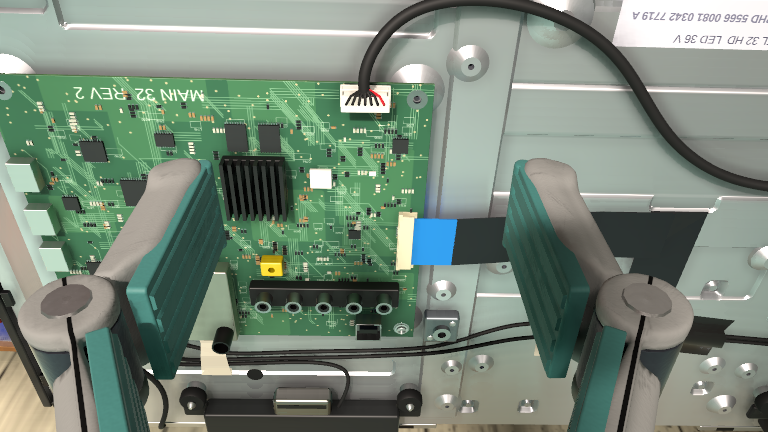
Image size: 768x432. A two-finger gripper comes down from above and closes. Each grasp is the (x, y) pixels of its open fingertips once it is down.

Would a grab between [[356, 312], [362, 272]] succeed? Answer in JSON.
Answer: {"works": true}

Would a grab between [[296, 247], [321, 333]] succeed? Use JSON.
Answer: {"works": true}

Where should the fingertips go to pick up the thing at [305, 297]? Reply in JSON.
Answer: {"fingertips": [[323, 267], [326, 316]]}

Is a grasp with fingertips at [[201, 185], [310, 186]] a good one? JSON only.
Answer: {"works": true}

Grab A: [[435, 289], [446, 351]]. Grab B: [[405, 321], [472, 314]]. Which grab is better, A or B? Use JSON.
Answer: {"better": "A", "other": "blocked"}

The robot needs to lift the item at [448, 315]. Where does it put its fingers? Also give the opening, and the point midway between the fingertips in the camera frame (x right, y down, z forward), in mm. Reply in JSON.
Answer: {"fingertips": [[435, 357], [446, 284]], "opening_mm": 59, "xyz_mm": [33, 61, 342]}

